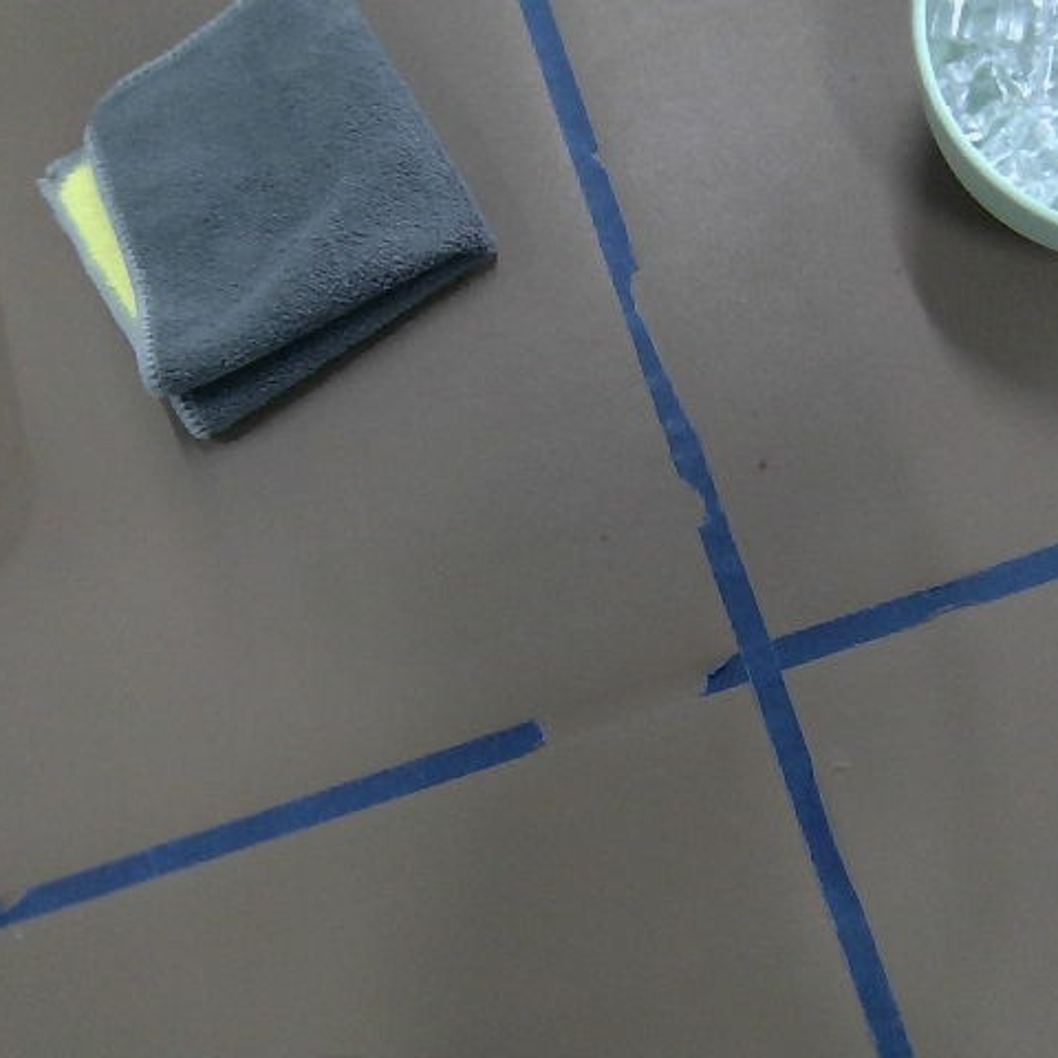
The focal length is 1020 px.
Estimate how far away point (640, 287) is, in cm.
33.4
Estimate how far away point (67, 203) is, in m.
0.364
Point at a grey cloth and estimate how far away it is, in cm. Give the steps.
Position in the image: (289, 203)
Edge pixels: (134, 277), (414, 102)
Apparent span = sqrt((414 - 134)**2 + (277 - 102)**2) = 330 px
Real span ~ 11.2 cm
Depth = focal length * real span / apparent span = 1020 * 11.2 / 330 = 34.6 cm
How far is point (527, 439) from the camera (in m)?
0.334
